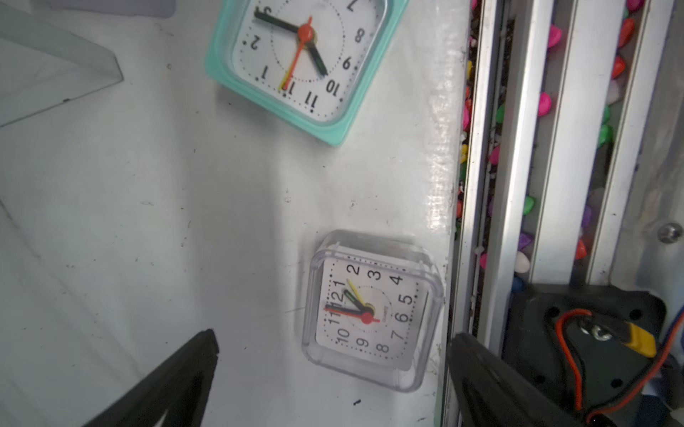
left or right of the jaws: the whitish-grey square alarm clock located at column 371, row 312
Use a full sentence. -> To center on the whitish-grey square alarm clock located at column 371, row 312, the arm must translate right.
How far ahead of the fingertips is the whitish-grey square alarm clock located at column 371, row 312, measured along the gripper's pointing direction? Roughly is fine. Use a full sentence. -> Measured along the approach axis, the fingertips are short of the whitish-grey square alarm clock located at column 371, row 312 by 1 inch.
